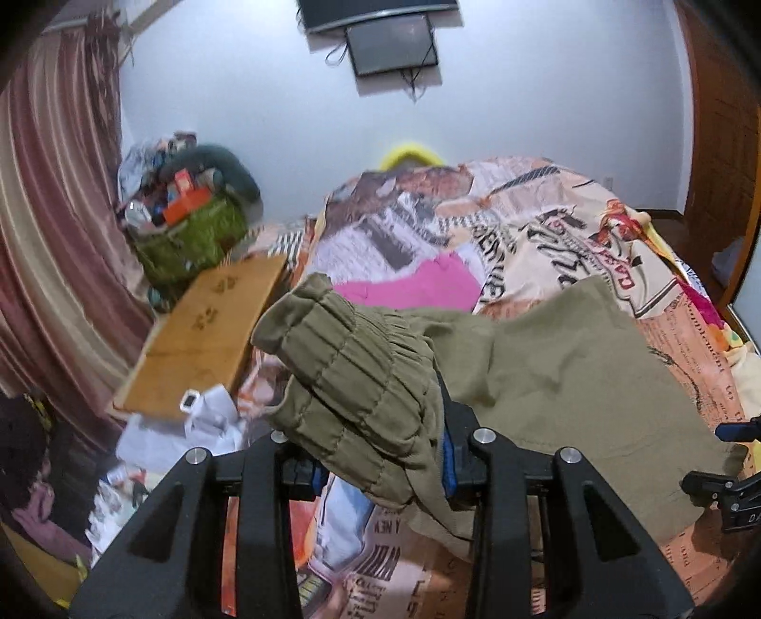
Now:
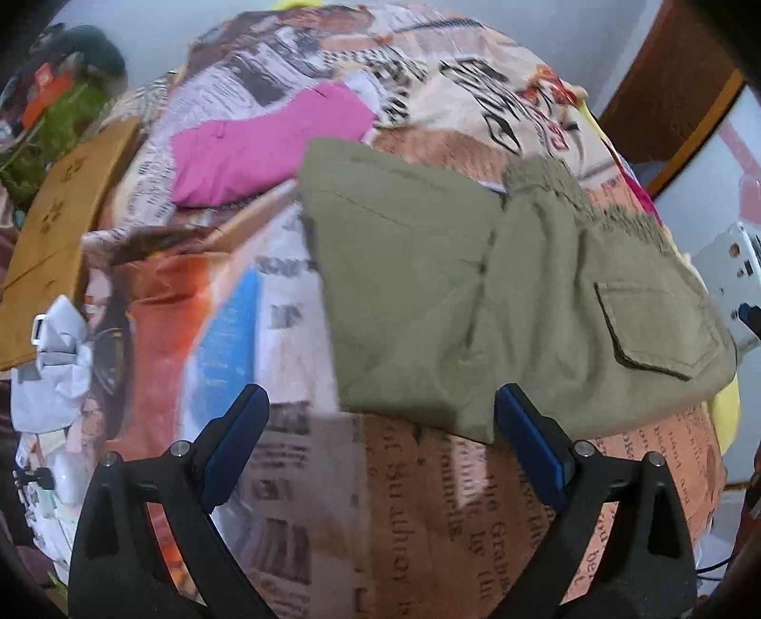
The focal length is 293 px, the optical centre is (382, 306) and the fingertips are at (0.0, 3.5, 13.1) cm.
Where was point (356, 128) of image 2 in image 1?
[469, 299]
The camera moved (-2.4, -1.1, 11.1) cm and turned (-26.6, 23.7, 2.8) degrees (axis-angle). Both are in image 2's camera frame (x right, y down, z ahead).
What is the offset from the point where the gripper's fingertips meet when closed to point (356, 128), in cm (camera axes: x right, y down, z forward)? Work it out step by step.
Same point in image 1: (469, 299)
Lens distortion: too large to triangulate
Depth ≈ 27.0 cm
Right of the camera ≈ -2.7 cm
Down from the camera ≈ -19.0 cm
From the fingertips = (right, down, depth) - fingertips = (-2.7, -19.0, 27.0) - (0.0, 3.5, 13.1) = (-2.7, -22.5, 13.9) cm
Would the fingertips close on that exact spot? no
